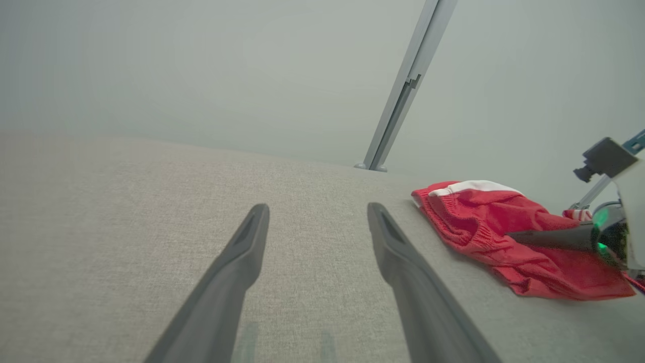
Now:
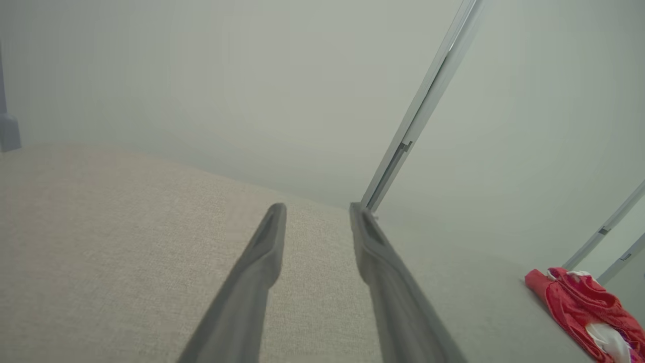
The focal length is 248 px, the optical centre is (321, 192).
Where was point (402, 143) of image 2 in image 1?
[408, 79]
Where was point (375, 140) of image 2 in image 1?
[377, 78]
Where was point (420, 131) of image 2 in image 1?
[429, 61]
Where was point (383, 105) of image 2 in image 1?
[383, 32]
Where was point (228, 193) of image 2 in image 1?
[204, 167]
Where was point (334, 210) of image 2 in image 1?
[340, 169]
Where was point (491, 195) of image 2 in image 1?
[512, 128]
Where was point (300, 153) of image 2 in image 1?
[290, 106]
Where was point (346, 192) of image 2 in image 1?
[350, 145]
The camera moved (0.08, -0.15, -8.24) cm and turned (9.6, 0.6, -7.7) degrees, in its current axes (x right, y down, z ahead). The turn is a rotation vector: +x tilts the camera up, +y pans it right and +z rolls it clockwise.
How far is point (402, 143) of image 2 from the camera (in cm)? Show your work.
Match in image 1: (408, 79)
Lens distortion: small
With the camera's turn undone = (408, 79) rotated by (-9.6, -0.6, 7.7) degrees = (411, 138)
Parallax in x = 411 - 402 = 9 px, too small to triangulate
Depth ≈ 74.4 cm
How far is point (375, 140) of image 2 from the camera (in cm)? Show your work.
Match in image 1: (377, 78)
Lens distortion: small
With the camera's turn undone = (377, 78) rotated by (-9.6, -0.6, 7.7) degrees = (382, 133)
Parallax in x = 382 - 375 = 7 px, too small to triangulate
Depth ≈ 71.4 cm
